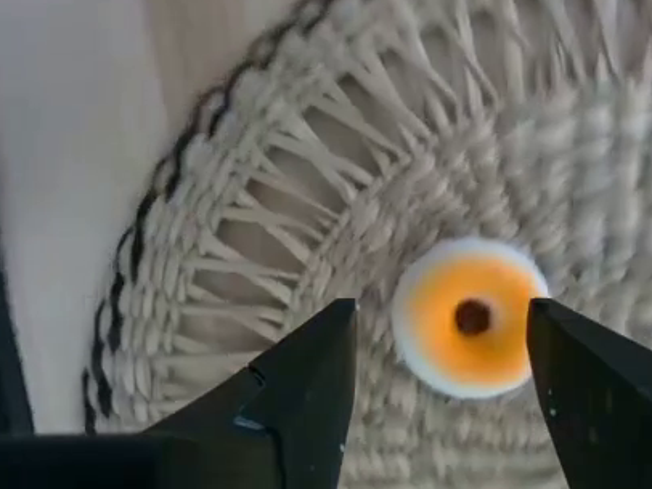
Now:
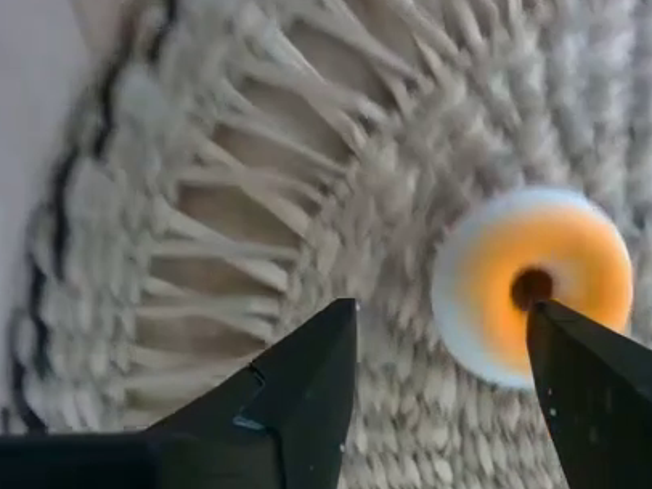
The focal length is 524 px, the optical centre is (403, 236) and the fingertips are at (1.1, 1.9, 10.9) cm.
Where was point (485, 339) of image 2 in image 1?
[435, 357]
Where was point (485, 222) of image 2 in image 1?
[434, 262]
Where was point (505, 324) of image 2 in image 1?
[450, 346]
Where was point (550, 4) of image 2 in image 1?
[504, 100]
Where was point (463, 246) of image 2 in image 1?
[415, 279]
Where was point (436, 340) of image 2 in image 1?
[400, 354]
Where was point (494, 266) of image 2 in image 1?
[441, 298]
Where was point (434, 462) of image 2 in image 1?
[396, 457]
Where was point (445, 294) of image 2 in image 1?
[403, 318]
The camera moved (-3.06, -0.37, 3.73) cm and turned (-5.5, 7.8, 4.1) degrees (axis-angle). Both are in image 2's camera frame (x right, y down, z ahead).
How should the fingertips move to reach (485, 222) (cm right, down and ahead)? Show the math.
In image 1: (434, 262)
Lens distortion: small
Corrected for the turn = (434, 262) rotated by (5.5, -7.8, -4.1) degrees = (363, 212)
Shift in x = 363 - 485 = -122 px
Pixels from centre = 363 - 403 = -40 px
Depth = (focal length * move right - pixels from centre * move ahead) / shift = (524 * (-3.06) - (-40) * 3.73) / (-122) = (-1603.44 - (-149.2)) / (-122) = -1454.24 / (-122) = 11.9 cm
Right of the camera = (x - centre x) * depth / focal length = (485 - 403) * 11.9 / 524 = 1.9 cm
Down from the camera = (y - centre y) * depth / focal length = (222 - 236) * 11.9 / 524 = -0.3 cm
From the fingertips = (right, down, depth) - fingertips = (1.9, -0.3, 11.9) - (1.1, 1.9, 10.9) = (0.8, -2.2, 1.0) cm
Between the fingers? no
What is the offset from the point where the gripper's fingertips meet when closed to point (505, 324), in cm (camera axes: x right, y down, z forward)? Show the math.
In image 1: (450, 346)
Lens distortion: small
Corrected for the turn = (450, 346) rotated by (5.5, -7.8, -4.1) degrees = (384, 293)
Shift in x = 384 - 505 = -121 px
Pixels from centre = 384 - 403 = -19 px
Depth = (focal length * move right - pixels from centre * move ahead) / shift = (524 * (-3.06) - (-19) * 3.73) / (-121) = (-1603.44 - (-70.87)) / (-121) = -1532.57 / (-121) = 12.7 cm
Right of the camera = (x - centre x) * depth / focal length = (505 - 403) * 12.7 / 524 = 2.5 cm
Down from the camera = (y - centre y) * depth / focal length = (324 - 236) * 12.7 / 524 = 2.1 cm
From the fingertips = (right, down, depth) - fingertips = (2.5, 2.1, 12.7) - (1.1, 1.9, 10.9) = (1.4, 0.2, 1.8) cm
Between the fingers? maybe
